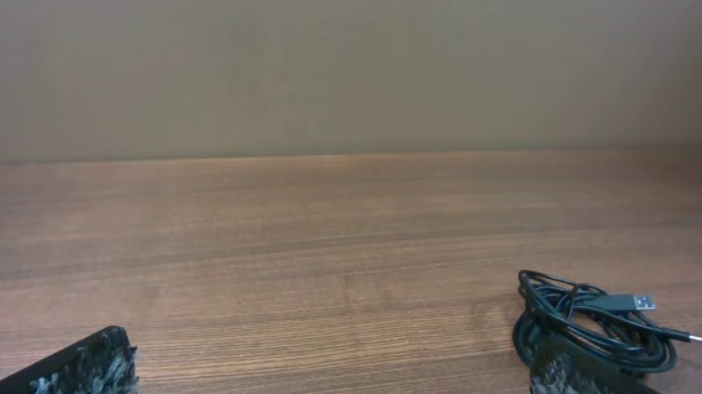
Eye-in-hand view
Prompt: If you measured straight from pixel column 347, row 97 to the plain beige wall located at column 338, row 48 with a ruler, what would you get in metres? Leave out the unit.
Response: 0.07

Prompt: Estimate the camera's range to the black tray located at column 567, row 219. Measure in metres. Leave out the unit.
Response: Not in frame.

